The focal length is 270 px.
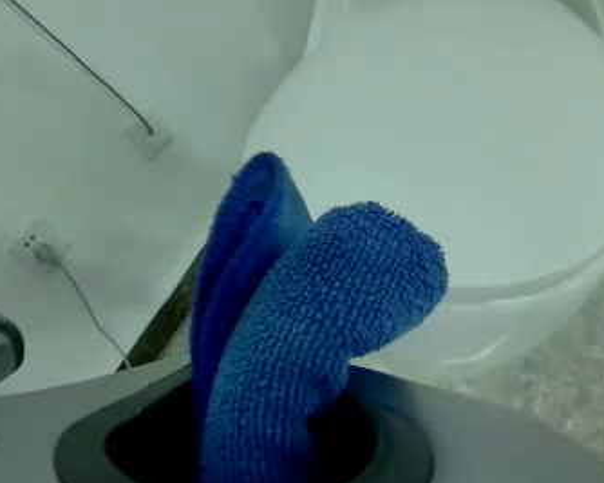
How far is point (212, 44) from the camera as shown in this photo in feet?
2.092

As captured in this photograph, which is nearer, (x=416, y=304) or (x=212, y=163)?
(x=416, y=304)

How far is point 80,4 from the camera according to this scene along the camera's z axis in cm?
33.1

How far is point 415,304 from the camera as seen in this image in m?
0.071

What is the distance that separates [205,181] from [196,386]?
690 millimetres

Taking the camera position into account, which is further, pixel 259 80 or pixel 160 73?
pixel 259 80

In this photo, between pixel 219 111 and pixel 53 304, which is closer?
pixel 53 304

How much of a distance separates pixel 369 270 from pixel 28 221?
0.597 metres

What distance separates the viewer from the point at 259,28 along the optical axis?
2.532 ft

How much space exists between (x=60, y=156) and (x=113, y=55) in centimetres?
25.6

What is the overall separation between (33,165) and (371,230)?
0.596 m

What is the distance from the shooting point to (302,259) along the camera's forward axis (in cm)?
7.4

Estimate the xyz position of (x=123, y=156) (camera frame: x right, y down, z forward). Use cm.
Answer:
(-38.4, -18.6, 49.8)

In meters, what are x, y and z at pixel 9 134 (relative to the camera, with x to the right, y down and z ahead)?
(-0.517, -0.191, 0.299)

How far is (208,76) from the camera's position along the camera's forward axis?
0.649 meters

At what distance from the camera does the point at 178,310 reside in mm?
663

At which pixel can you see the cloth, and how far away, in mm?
(286,346), 64 mm

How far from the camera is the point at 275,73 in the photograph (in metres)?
0.866
